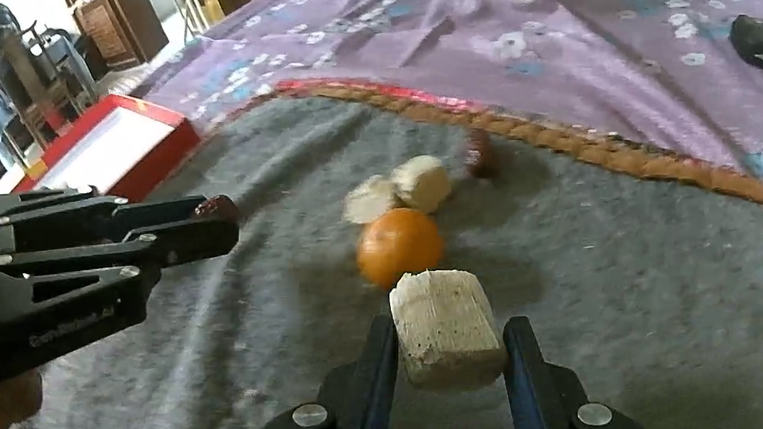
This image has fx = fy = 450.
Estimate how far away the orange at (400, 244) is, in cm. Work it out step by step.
Actual size ≈ 3.5 cm
Edges: (358, 265), (436, 227)
Size in the image = sqrt((436 - 358)^2 + (265 - 227)^2) = 87 px
Distance = focal length * actual size / size in the image = 450 * 3.5 / 87 = 18.1 cm
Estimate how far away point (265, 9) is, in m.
0.54
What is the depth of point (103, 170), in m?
0.33
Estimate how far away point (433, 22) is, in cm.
36.5
